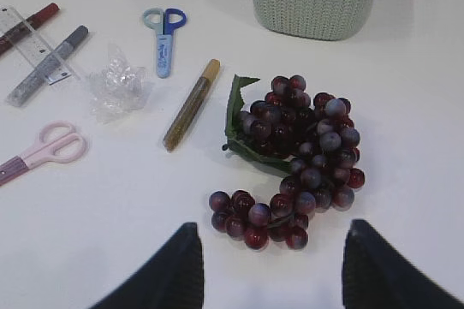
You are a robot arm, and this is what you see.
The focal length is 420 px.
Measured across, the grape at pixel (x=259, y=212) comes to 0.017 metres.
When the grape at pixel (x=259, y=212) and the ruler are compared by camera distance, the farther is the ruler.
